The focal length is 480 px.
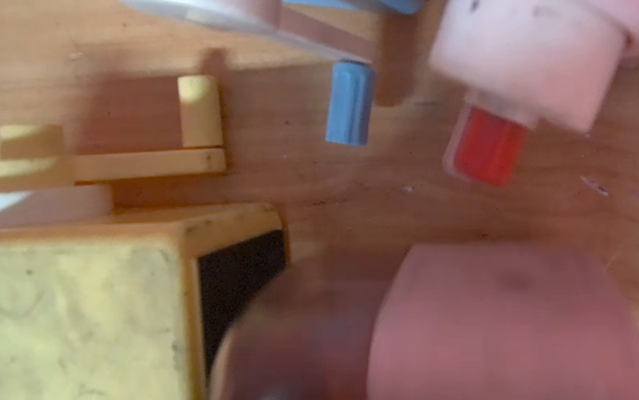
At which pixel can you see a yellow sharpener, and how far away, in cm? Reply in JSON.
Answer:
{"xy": [61, 340], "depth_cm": 11.6}

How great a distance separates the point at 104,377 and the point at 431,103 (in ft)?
0.32

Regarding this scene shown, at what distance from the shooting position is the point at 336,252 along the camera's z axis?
144 millimetres

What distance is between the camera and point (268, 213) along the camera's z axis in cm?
14.2

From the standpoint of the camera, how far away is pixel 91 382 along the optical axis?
0.373 ft

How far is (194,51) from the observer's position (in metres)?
0.16

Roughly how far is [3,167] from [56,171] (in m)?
0.01

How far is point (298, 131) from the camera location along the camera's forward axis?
14.5cm

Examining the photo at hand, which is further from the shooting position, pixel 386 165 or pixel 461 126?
pixel 386 165

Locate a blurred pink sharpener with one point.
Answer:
[493, 383]

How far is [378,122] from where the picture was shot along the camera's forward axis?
0.14 m

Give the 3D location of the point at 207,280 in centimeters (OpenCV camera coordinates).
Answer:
(-2.2, 1.6, 11.0)

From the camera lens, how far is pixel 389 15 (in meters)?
0.13

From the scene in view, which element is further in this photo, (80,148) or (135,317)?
(80,148)

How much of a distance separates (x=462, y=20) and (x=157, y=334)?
8.3 cm

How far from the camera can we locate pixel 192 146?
0.15 metres

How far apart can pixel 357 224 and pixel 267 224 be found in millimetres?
25

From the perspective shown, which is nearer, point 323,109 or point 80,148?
point 323,109

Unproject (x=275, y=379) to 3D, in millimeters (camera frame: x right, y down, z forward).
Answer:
(-6, 28, 84)
